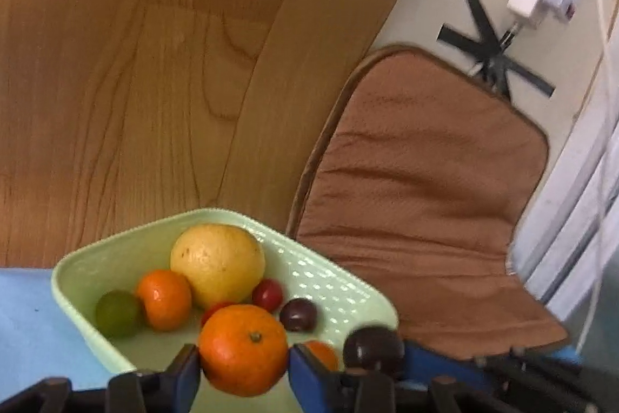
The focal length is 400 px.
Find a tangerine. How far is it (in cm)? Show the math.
Location: (241, 343)
Edge pixels: (243, 305), (243, 396)
Span in the image = 396 - 305 = 91 px
True span ≈ 3.5 cm
Depth = focal length * true span / span in the image = 400 * 3.5 / 91 = 15.4 cm
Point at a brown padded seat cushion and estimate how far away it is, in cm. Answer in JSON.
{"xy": [425, 170], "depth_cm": 37.0}
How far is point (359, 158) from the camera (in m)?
0.34
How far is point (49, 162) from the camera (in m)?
0.28
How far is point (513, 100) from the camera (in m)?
0.37
